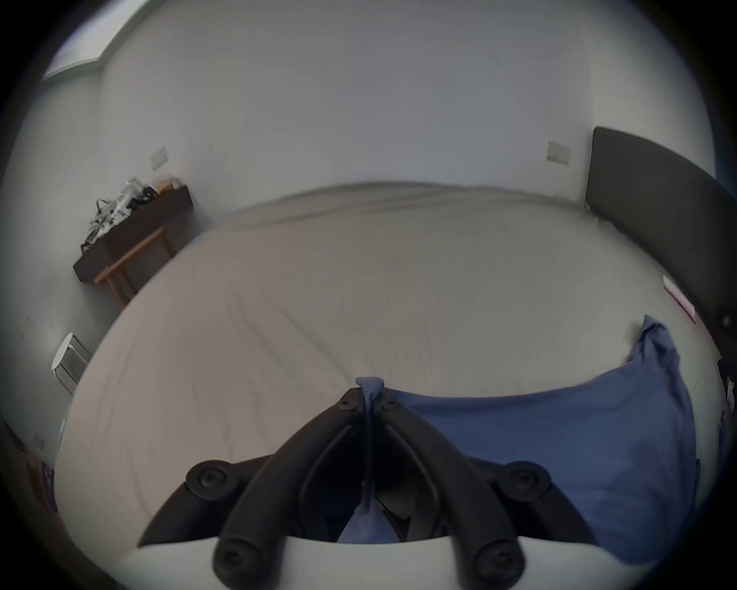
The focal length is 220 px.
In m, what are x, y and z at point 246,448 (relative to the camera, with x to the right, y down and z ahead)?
(-0.129, 0.162, 0.169)

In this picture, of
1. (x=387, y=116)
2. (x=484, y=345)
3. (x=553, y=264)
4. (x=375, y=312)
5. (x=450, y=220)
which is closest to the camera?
(x=484, y=345)

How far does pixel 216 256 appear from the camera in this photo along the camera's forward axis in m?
0.538

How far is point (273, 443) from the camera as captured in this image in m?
0.177

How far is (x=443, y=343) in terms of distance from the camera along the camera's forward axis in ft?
0.843

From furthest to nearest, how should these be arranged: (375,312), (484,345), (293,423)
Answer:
(375,312), (484,345), (293,423)

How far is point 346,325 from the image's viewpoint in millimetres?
297

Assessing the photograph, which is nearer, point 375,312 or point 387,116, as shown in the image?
point 375,312

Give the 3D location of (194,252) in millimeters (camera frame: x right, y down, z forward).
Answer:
(-613, -152, 601)

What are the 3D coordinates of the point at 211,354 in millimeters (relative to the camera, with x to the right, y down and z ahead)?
(-240, 89, 269)

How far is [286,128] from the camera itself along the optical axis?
724 millimetres

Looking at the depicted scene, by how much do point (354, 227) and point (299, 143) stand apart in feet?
1.986

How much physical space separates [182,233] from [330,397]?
1519 mm

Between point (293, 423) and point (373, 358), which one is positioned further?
point (373, 358)

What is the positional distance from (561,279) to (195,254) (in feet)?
3.323

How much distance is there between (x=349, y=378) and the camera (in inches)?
9.23

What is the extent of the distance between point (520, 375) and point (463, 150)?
0.954 meters

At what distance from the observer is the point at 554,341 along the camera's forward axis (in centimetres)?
22.8

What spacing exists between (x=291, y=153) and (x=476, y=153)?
828 millimetres

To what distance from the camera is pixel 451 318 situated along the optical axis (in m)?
0.287

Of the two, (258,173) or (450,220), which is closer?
(450,220)

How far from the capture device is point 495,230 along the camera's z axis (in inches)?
19.27

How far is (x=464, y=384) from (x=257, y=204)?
3.645 ft
